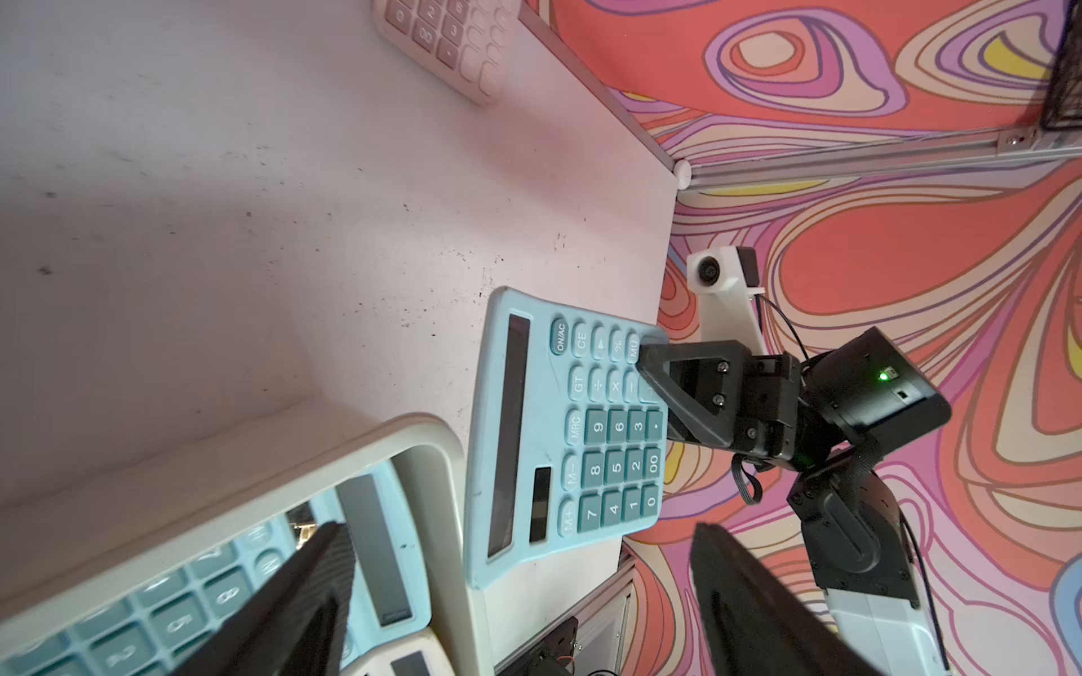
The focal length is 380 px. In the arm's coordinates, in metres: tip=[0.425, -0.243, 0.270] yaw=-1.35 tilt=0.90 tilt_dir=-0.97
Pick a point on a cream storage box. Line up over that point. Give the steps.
Cream storage box: at (435, 465)
Where the gripper would land: (263, 368)
Error right in the image ~ 0.040 m
Error up in the image ~ -0.033 m
Image right, in the arm's axes = (cos(yaw), sin(yaw)) = (cos(-1.35), sin(-1.35)) = (0.219, -0.976)
Image up, in the arm's axes = (-sin(yaw), cos(yaw)) = (0.976, 0.219)
Move = error right * image right + error up * image up = 0.040 * (0.219, -0.976) + (-0.033) * (0.976, 0.219) = (-0.023, -0.046) m
Target = tip + move = (0.425, -0.243) + (-0.023, -0.046) = (0.402, -0.289) m
Distance to move = sqrt((-0.023)**2 + (-0.046)**2) = 0.051 m
Lined up before moving (within 0.02 m)? 0.051 >= 0.02, so no
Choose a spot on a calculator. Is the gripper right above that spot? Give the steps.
Calculator: at (562, 432)
Where the gripper would land: (263, 368)
Error right in the image ~ 0.083 m
Error up in the image ~ -0.015 m
Image right, in the arm's axes = (cos(yaw), sin(yaw)) = (cos(-1.35), sin(-1.35)) = (0.219, -0.976)
Image up, in the arm's axes = (-sin(yaw), cos(yaw)) = (0.976, 0.219)
Move = error right * image right + error up * image up = 0.083 * (0.219, -0.976) + (-0.015) * (0.976, 0.219) = (0.004, -0.084) m
Target = tip + move = (0.425, -0.243) + (0.004, -0.084) = (0.429, -0.327) m
Distance to move = sqrt(0.004**2 + (-0.084)**2) = 0.084 m
Lined up (within 0.02 m)? 0.084 >= 0.02, so no
